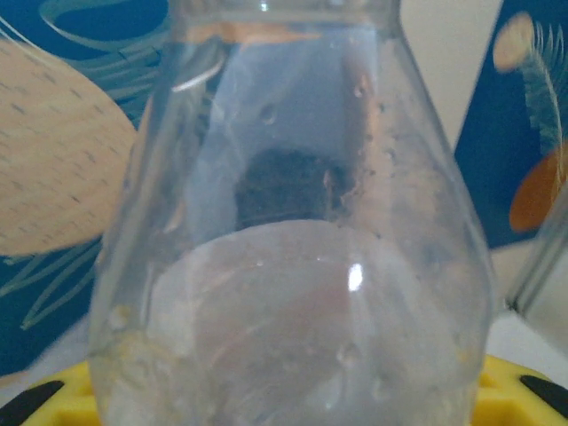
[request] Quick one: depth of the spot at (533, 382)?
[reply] Roughly 0.059 metres
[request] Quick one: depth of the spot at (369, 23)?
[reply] Roughly 0.322 metres
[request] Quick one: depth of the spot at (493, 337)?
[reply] Roughly 0.570 metres
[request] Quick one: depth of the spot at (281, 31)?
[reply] Roughly 0.322 metres
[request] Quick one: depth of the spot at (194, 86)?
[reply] Roughly 0.305 metres
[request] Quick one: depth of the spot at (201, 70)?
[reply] Roughly 0.305 metres
